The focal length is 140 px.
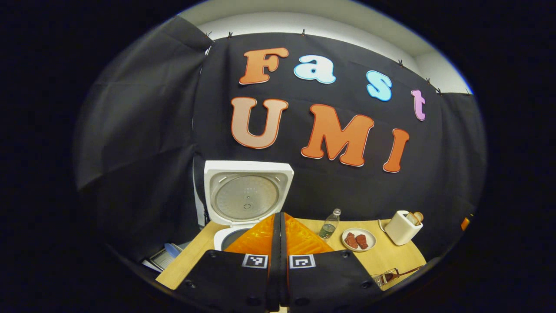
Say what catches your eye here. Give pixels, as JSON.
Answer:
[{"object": "white rice cooker", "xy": [223, 238]}]

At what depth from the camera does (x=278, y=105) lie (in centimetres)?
63.0

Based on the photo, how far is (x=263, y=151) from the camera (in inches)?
26.79

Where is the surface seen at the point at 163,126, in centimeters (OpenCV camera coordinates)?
(-57.8, -17.2, 50.4)

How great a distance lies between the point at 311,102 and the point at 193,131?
0.713 metres

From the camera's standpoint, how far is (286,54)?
585 mm

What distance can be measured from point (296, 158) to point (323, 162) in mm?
138

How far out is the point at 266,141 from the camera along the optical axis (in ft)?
2.189

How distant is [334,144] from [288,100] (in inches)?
12.96

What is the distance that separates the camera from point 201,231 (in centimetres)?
46.3

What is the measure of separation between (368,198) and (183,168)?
114.2 cm

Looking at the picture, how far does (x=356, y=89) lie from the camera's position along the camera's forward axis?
570mm

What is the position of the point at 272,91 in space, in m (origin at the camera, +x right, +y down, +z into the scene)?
(-0.031, -0.367, 0.626)

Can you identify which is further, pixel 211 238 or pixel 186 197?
pixel 186 197

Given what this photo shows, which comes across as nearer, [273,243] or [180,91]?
[273,243]

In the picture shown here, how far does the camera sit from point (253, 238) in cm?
9.3

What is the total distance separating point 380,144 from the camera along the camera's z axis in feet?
1.965

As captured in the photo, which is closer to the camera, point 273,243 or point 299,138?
point 273,243
